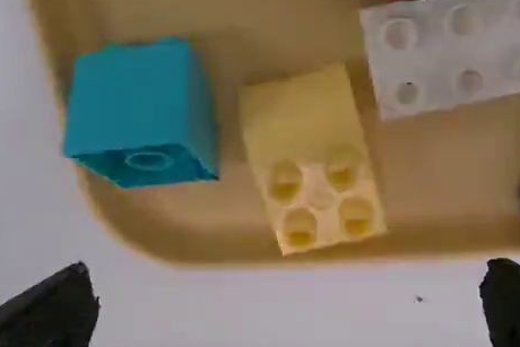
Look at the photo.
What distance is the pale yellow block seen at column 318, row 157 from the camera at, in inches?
4.7
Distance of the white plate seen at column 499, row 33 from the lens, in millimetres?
109
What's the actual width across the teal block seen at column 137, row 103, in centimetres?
3.9
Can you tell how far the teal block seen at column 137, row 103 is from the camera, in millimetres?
115
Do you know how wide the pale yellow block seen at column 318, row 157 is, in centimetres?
3.2
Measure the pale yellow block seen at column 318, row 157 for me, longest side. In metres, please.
0.051
